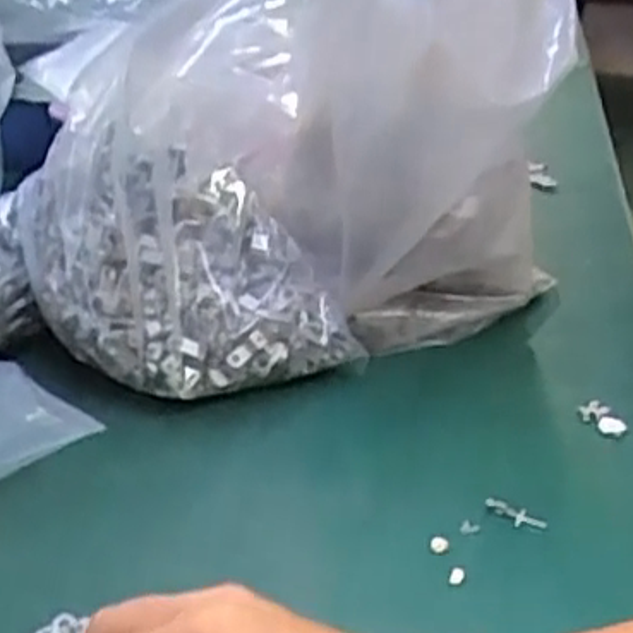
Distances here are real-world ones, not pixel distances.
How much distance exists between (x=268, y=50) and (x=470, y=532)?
0.29 meters

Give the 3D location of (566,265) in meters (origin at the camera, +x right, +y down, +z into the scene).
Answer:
(0.176, -0.036, 0.709)

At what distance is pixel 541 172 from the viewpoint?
2.669ft

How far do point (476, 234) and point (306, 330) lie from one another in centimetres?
11.6

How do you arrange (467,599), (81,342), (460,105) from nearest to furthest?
(467,599), (460,105), (81,342)

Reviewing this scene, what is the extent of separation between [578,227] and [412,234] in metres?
0.20

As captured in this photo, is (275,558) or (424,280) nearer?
(275,558)

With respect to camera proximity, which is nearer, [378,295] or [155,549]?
[155,549]

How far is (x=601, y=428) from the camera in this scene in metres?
0.56

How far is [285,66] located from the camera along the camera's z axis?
60.4 cm

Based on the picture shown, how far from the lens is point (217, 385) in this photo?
1.839ft

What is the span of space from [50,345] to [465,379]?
0.25 metres

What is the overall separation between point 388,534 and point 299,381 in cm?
12.9

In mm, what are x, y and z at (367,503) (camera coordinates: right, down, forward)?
(25, 91, 498)

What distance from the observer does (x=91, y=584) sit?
462 millimetres

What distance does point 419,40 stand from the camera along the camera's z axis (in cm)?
54.9

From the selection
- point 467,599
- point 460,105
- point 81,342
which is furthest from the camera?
point 81,342

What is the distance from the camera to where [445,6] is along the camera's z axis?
0.52 m

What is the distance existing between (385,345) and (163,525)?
7.71 inches

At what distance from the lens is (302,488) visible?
50.5 cm

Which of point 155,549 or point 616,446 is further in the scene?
point 616,446

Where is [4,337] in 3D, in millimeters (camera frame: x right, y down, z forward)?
(-186, 12, 603)

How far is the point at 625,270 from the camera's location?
0.69 meters
